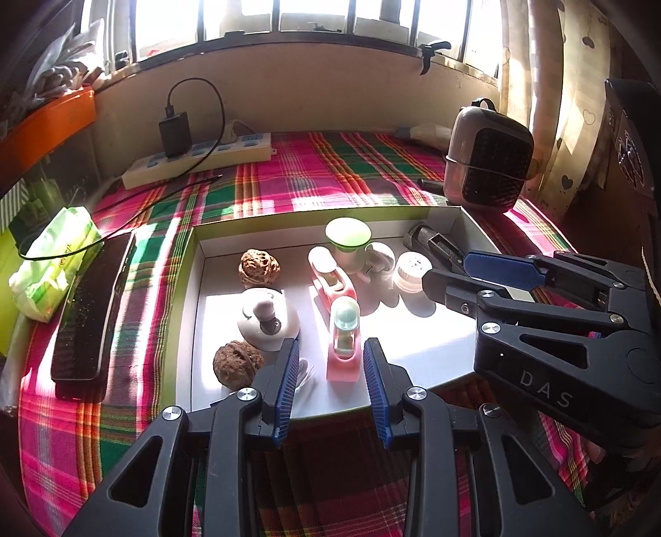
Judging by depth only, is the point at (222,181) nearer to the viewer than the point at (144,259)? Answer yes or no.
No

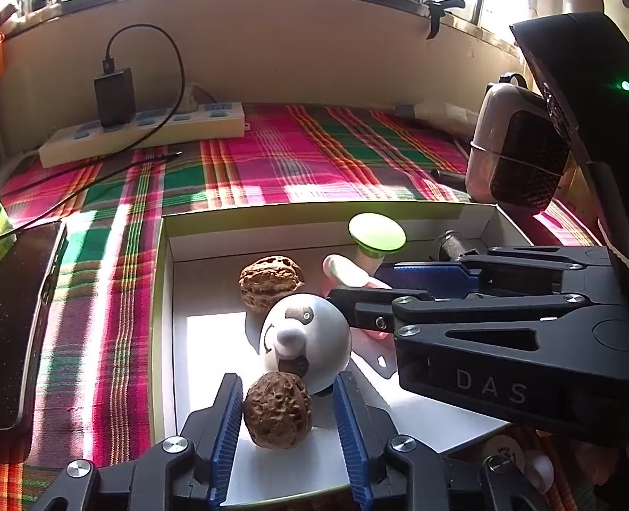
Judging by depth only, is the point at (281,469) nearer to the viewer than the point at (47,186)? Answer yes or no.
Yes

